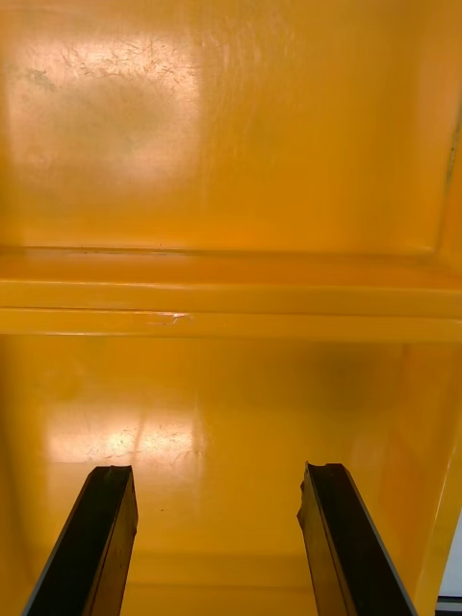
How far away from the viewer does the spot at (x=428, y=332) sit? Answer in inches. 7.7
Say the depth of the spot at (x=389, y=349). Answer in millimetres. 267
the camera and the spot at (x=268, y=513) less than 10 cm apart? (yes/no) no
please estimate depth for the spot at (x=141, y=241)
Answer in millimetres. 247
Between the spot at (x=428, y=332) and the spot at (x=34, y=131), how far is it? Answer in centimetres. 25.4
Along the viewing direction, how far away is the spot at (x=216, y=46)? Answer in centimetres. 21.4
